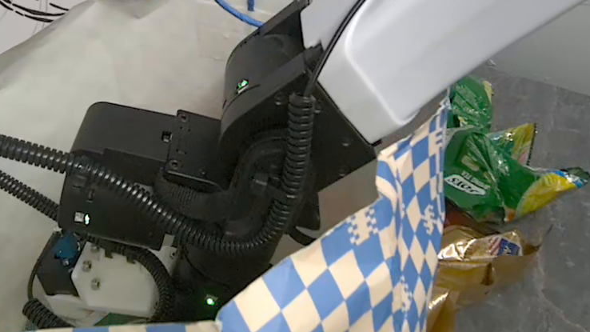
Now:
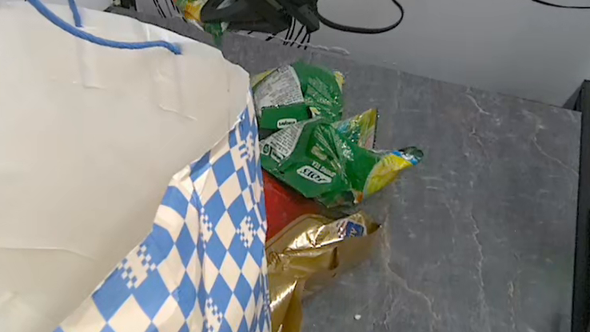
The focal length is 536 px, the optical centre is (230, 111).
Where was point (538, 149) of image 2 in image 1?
out of view
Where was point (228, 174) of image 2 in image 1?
[422, 159]
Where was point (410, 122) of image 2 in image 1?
[568, 143]
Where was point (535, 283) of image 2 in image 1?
out of view
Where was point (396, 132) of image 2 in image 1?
[552, 151]
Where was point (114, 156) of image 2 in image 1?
hidden
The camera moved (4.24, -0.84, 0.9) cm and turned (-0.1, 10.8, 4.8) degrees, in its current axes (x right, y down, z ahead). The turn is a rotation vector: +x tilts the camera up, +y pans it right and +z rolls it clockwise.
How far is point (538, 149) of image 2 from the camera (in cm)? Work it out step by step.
Same point in image 1: out of view, so can't triangulate
Depth by eye ≈ 59.6 cm
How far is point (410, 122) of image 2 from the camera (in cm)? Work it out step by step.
Same point in image 1: (568, 143)
Lens distortion: small
With the camera's turn undone = (568, 143) rotated by (0.1, -10.8, -4.8) degrees = (442, 117)
Shift in x = 442 − 410 = 32 px
Pixels from centre = 442 − 230 = 212 px
Depth = (focal length × move right − pixels from centre × move ahead) / shift = (536 × 4.24 − 212 × 0.9) / 32 = (2272.64 − 190.8) / 32 = 2081.84 / 32 = 65.1 cm
